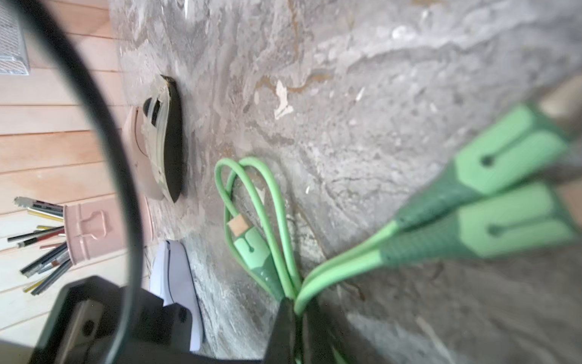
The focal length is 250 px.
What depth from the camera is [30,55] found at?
484mm

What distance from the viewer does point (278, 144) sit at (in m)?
0.107

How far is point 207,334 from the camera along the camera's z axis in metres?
0.265

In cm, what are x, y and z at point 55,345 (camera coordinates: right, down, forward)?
(-8.7, 5.6, 10.1)

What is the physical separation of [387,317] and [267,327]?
0.293ft

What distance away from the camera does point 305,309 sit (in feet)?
0.287

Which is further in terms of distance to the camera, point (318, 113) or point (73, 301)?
point (73, 301)

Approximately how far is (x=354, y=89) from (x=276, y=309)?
109mm

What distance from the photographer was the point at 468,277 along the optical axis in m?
0.056

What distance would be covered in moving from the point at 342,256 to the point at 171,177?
0.195 m

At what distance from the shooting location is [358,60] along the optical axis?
0.068 m

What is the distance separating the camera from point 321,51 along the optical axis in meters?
0.079

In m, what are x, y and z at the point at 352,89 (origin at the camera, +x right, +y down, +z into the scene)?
(0.018, -0.025, 0.071)

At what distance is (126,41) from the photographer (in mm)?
385

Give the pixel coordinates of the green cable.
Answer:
[326, 276]

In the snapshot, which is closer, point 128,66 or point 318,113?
point 318,113

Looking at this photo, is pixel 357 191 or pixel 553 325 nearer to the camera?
pixel 553 325

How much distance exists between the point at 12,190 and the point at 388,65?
71.3 cm
